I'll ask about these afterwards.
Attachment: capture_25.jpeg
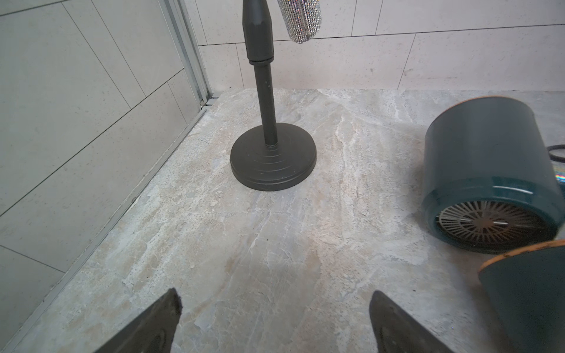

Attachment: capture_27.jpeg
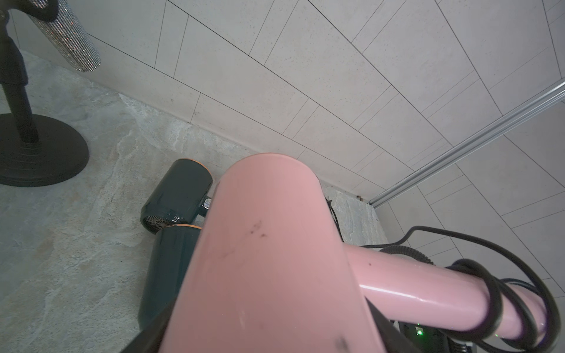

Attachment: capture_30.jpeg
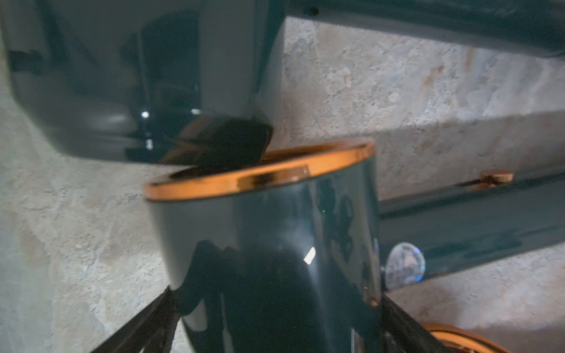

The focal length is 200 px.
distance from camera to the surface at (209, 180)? 5.3cm
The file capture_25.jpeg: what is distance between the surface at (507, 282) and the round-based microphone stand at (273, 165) 19.3cm
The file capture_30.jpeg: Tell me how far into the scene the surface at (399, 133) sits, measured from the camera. 10.5cm
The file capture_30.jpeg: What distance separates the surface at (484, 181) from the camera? 10.3cm
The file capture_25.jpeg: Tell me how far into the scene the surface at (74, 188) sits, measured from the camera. 23.7cm
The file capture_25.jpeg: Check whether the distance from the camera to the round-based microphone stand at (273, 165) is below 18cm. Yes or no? no
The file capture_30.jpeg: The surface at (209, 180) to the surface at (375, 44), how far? 10.2cm
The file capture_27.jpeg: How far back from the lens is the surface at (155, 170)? 35.8cm
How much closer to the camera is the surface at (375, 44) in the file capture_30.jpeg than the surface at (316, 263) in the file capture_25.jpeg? 6.9cm
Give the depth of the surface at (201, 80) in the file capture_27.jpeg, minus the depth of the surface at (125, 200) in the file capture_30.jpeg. 32.5cm
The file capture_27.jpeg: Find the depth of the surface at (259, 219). 8.6cm
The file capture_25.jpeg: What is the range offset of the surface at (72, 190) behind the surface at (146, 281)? 6.3cm
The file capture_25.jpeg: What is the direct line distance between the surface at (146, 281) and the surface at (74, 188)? 16.2cm
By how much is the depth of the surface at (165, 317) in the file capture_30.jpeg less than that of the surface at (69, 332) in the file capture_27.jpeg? 12.7cm
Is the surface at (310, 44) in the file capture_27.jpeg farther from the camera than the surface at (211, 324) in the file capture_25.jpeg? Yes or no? yes
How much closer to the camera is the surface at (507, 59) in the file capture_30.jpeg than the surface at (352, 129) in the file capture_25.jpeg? 16.9cm
